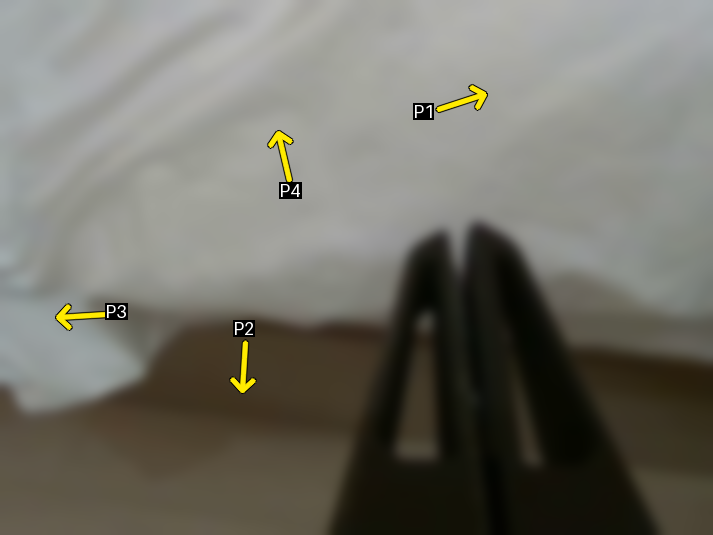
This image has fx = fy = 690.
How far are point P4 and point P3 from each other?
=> It comes to 22.7 cm.
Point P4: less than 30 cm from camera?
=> No.
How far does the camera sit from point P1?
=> Close to 34.3 cm.
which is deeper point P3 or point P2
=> The more distant is point P2.
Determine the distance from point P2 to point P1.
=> 60.1 cm or so.
